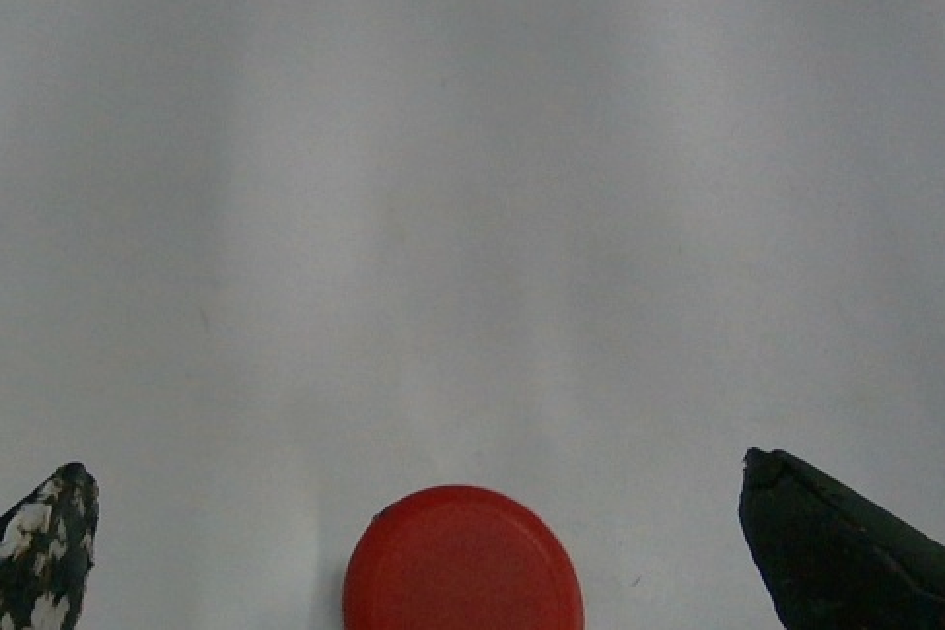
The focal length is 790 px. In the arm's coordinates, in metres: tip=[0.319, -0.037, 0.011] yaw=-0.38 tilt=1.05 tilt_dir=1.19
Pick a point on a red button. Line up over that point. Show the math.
Red button: at (463, 611)
Going straight down, the gripper lands at: (413, 547)
Error right in the picture ≈ 0.009 m
Error up in the picture ≈ -0.011 m
Picture right, in the arm's axes = (cos(yaw), sin(yaw)) = (cos(-0.38), sin(-0.38)) = (0.929, -0.371)
Picture up, in the arm's axes = (-sin(yaw), cos(yaw)) = (0.371, 0.929)
Move = error right * picture right + error up * picture up = 0.009 * (0.929, -0.371) + (-0.011) * (0.371, 0.929) = (0.004, -0.014) m
New position = tip + move = (0.319, -0.037) + (0.004, -0.014) = (0.323, -0.051) m
Distance to move = sqrt(0.004^2 + (-0.014)^2) = 0.015 m
Already lined up (within 0.02 m)? 0.015 < 0.02, so yes
